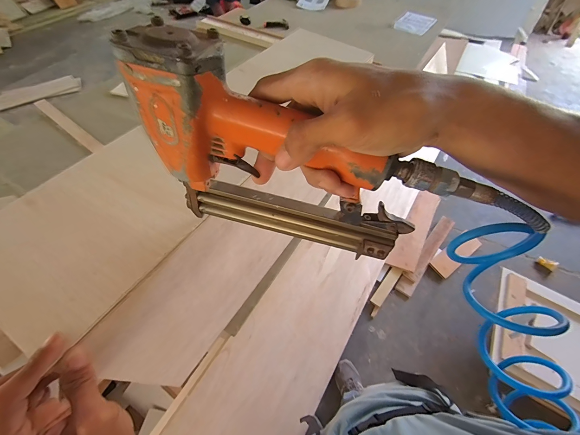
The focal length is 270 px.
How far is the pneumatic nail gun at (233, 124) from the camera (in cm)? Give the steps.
Endpoints: (158, 20), (502, 208)
Physical size: about 32.6 cm
Size in the image = sqrt((502 - 158)^2 + (208 - 20)^2) = 392 px
Depth = focal length * physical size / size in the image = 270 * 32.6 / 392 = 22.5 cm
